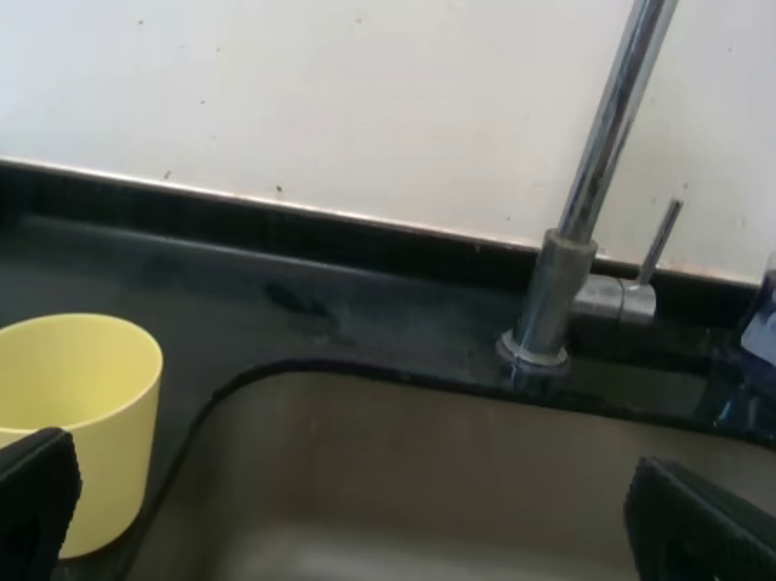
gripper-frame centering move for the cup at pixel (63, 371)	Left: 137mm; down: 88mm.
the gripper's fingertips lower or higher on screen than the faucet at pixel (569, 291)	Lower.
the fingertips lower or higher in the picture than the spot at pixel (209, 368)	Lower.
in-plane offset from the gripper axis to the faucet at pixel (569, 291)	Right: 145mm; down: 122mm.
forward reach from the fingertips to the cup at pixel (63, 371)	138mm.
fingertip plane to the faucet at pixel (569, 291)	275mm.
